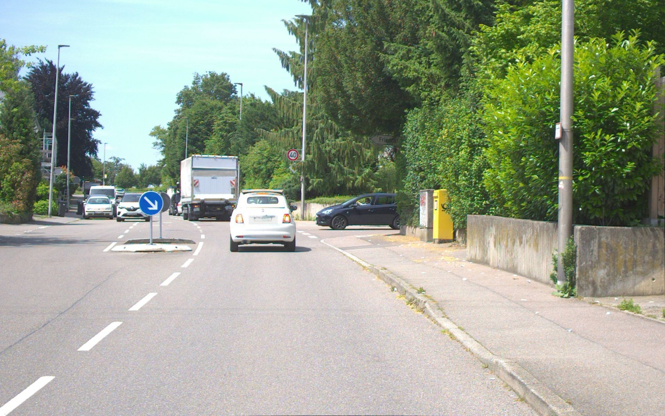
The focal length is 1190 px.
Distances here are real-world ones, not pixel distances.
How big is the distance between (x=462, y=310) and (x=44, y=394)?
625cm

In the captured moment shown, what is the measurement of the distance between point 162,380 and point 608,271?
733cm

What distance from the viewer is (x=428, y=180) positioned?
31.8 metres

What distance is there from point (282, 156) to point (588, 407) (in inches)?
2588

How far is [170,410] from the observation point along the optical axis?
8208 mm

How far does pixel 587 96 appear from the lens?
52.7ft

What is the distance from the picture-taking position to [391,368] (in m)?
9.87

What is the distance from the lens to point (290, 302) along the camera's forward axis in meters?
15.7

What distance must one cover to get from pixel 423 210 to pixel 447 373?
2398 centimetres

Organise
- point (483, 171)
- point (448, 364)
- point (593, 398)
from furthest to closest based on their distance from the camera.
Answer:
point (483, 171) > point (448, 364) > point (593, 398)

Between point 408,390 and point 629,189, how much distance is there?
23.9 feet

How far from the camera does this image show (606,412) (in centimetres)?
735

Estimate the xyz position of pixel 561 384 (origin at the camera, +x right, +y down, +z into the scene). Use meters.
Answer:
(1.64, 1.27, 8.41)

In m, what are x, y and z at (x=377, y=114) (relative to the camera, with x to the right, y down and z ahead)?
(1.33, -2.52, 33.86)

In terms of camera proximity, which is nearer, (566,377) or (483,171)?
(566,377)

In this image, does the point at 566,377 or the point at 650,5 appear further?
the point at 650,5

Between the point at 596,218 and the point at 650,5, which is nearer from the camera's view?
the point at 596,218

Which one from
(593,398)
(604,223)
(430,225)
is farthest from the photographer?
(430,225)

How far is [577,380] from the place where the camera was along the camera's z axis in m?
8.62

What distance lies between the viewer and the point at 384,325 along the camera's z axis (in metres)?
13.2

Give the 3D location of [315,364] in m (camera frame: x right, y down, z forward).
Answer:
(-0.13, 1.37, 10.17)

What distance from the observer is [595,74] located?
15.3m

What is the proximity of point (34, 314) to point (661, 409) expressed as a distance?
8804 millimetres
